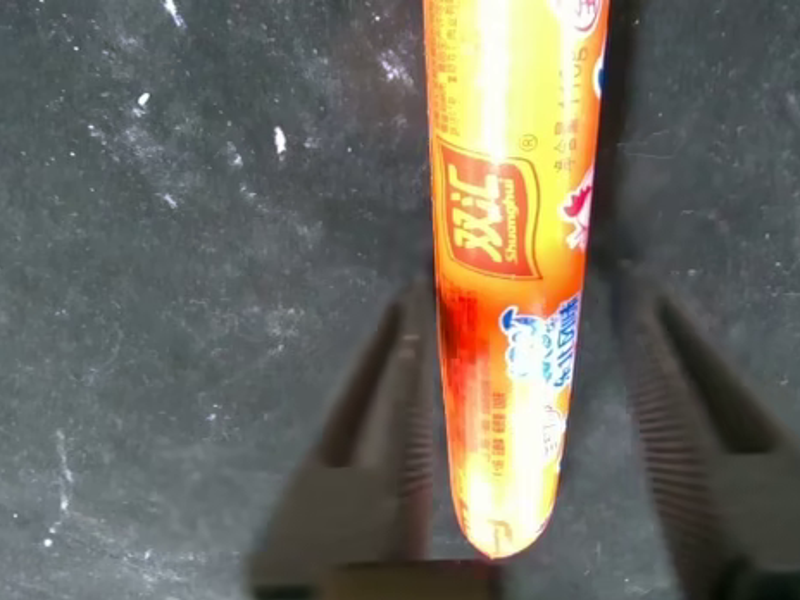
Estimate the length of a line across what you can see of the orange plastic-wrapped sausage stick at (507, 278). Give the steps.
True span ~ 2.8 cm
Edges: (437, 278), (581, 278)
Apparent span = 581 - 437 = 144 px
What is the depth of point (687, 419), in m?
0.088
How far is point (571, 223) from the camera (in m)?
0.097
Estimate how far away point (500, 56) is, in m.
0.080
